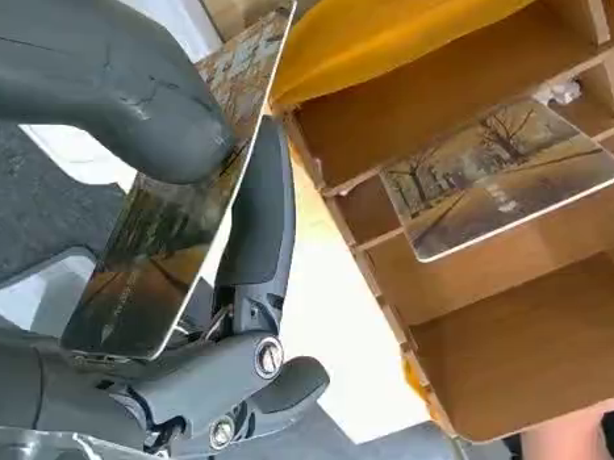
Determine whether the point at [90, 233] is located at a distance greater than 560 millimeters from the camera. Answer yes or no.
Yes
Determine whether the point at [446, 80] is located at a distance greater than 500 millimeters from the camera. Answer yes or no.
No
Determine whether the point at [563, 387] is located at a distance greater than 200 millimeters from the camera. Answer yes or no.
Yes
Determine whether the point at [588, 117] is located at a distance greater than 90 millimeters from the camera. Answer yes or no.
Yes
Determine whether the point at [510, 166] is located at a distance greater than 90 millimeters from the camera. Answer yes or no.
Yes
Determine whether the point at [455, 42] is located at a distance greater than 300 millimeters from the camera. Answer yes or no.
No
